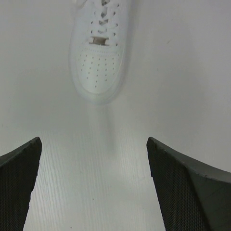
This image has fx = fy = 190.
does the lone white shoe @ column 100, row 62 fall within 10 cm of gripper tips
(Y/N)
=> N.
